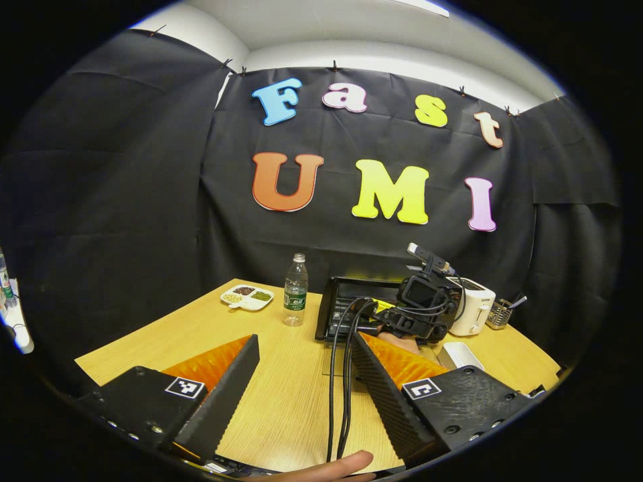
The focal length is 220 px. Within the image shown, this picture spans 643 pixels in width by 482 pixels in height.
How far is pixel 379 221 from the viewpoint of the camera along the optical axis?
0.905 metres

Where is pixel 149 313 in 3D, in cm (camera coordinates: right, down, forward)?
(-72.1, 34.4, 63.3)

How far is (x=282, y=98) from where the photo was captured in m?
0.876

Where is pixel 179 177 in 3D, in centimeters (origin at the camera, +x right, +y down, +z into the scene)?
(-59.5, -31.1, 72.4)

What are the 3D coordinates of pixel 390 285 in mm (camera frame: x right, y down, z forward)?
(149, 107, 432)

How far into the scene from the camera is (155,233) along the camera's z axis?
66.4cm

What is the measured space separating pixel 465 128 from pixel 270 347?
1.402 metres

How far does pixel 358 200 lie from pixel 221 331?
766 millimetres

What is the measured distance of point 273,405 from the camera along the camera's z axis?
0.241m

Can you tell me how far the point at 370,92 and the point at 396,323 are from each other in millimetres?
1211

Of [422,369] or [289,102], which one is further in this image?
[289,102]

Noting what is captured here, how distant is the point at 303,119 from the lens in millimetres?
887

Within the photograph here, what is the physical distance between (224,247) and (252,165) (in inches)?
17.96

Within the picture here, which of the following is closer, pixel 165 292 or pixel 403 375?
pixel 403 375

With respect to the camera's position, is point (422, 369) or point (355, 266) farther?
point (355, 266)

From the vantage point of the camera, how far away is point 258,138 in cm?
89.2

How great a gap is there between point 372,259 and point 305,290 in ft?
1.493

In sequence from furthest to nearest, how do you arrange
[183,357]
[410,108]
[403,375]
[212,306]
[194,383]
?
1. [410,108]
2. [212,306]
3. [183,357]
4. [403,375]
5. [194,383]

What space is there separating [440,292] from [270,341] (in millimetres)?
388

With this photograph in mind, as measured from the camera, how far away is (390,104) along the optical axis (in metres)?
0.872

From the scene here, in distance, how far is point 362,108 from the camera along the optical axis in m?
0.886

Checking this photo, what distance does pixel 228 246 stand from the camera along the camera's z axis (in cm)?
92.7

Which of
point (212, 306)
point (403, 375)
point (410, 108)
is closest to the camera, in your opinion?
point (403, 375)
